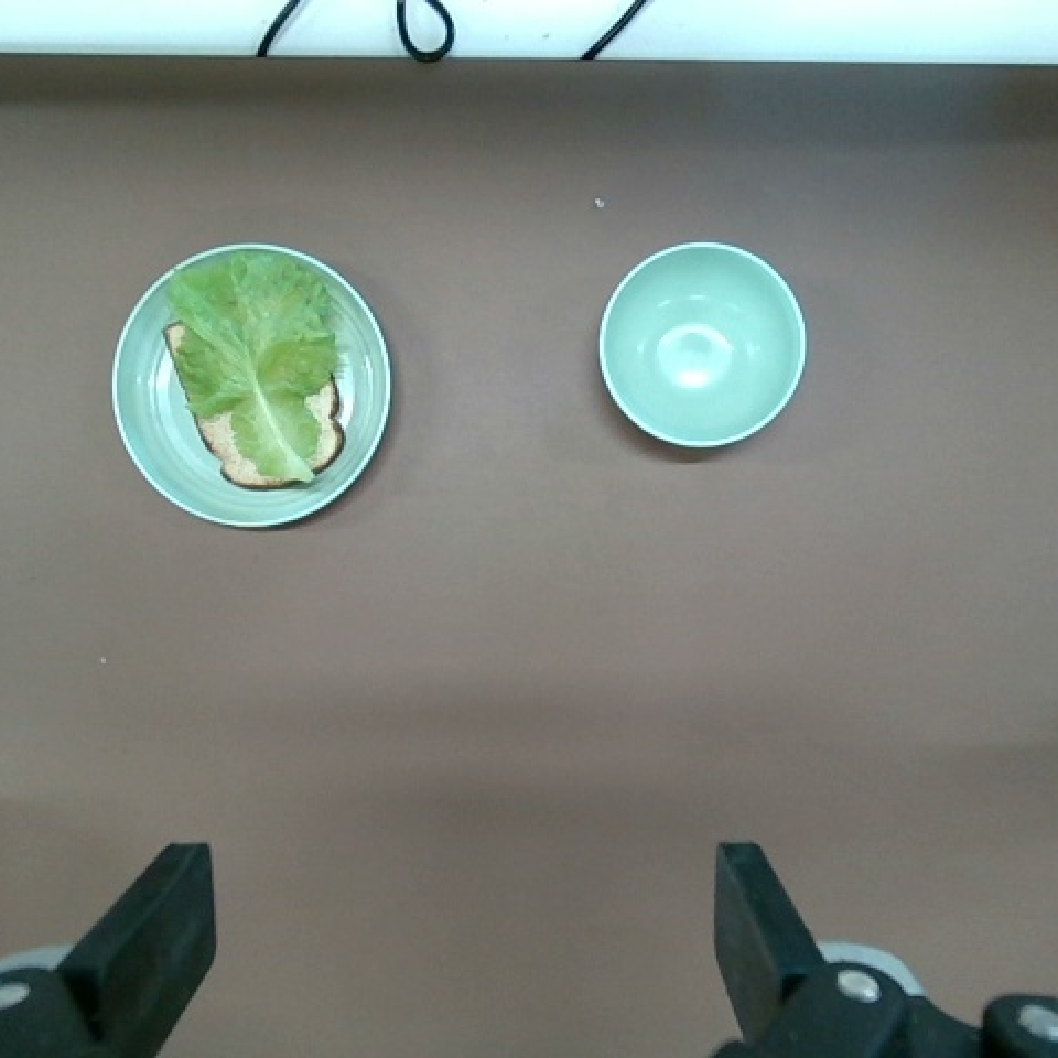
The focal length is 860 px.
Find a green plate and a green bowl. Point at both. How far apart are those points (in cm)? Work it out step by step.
Green plate: pixel (157, 428), depth ≈ 61.6 cm
Green bowl: pixel (702, 342), depth ≈ 60.2 cm
Offset across the image ≈ 39.5 cm
Depth offset = 61.6 - 60.2 = 1.4 cm
Straight-line distance = sqrt(offset across the image^2 + depth offset^2) = sqrt(39.5^2 + 1.4^2) = 39.5 cm
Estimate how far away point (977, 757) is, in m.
0.61
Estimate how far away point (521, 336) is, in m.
0.62
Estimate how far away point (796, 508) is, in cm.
61.3
